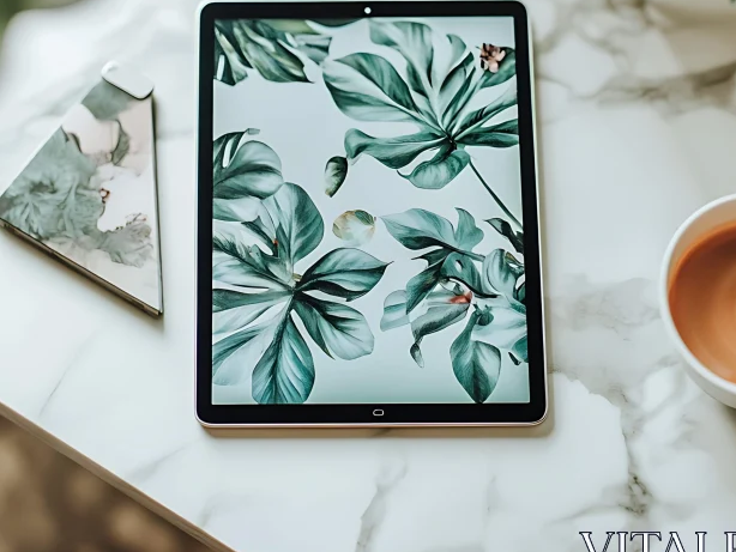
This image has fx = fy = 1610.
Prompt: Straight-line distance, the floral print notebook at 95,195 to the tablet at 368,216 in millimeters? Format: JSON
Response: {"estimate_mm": 148}

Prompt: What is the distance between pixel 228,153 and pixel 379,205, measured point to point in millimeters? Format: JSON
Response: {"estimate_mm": 87}

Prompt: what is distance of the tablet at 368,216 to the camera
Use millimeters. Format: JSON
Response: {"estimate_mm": 868}

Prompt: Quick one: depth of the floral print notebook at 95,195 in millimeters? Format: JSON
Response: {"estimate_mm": 867}

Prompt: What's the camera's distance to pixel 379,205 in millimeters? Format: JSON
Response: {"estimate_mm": 870}

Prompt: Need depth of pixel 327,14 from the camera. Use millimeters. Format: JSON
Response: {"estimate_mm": 899}

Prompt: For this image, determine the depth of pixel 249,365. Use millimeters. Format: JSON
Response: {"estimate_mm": 843}

